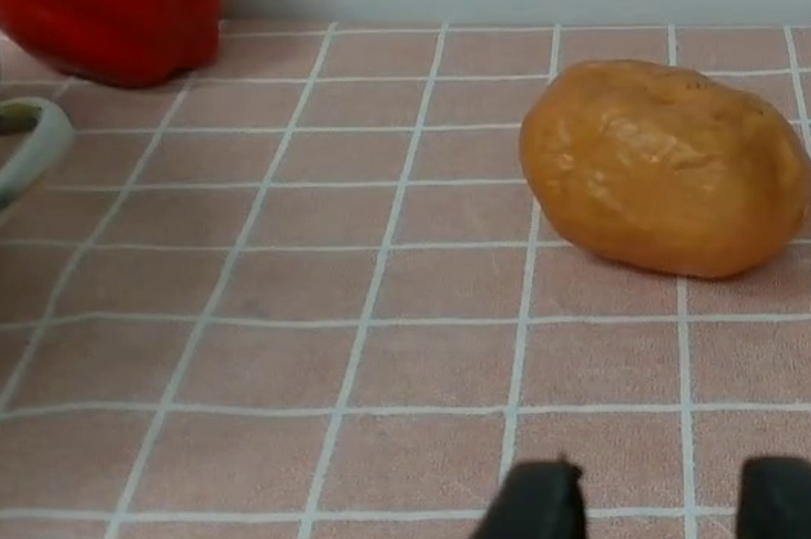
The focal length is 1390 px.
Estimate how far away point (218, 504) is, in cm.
32.3
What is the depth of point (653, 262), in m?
0.39
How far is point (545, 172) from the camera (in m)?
0.39
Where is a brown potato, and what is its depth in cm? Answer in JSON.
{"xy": [667, 167], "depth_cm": 36.4}
